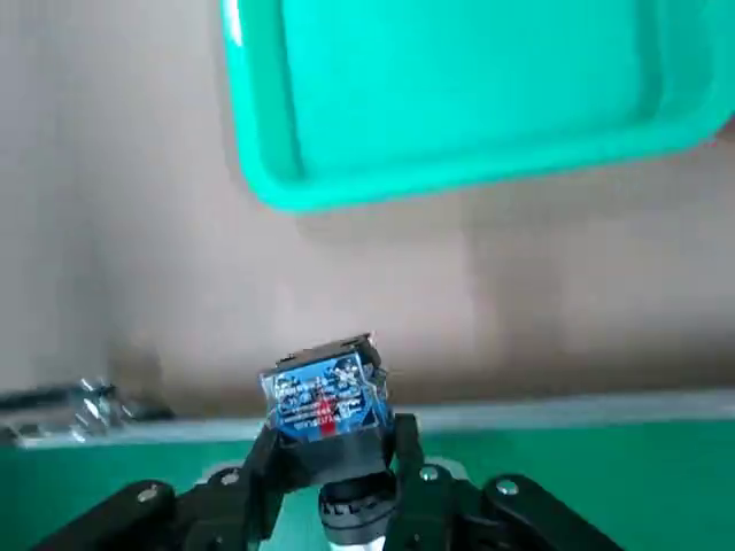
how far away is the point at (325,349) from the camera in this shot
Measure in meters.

about 0.14 m

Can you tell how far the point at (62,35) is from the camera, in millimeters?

about 333 mm

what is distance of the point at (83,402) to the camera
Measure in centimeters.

about 29 cm

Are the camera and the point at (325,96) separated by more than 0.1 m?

yes

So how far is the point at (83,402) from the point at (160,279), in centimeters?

about 9 cm

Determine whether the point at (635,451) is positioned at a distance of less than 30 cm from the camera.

yes

